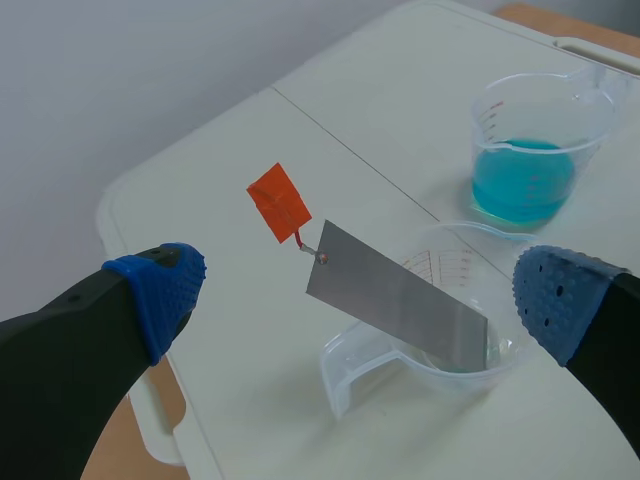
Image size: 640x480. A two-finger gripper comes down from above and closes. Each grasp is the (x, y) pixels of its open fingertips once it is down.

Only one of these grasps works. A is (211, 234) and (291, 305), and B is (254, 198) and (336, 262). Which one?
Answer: B

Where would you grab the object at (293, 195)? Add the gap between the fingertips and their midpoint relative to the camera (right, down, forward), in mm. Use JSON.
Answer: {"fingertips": [[253, 246], [329, 208]], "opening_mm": 42, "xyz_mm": [-15, -10, 194]}

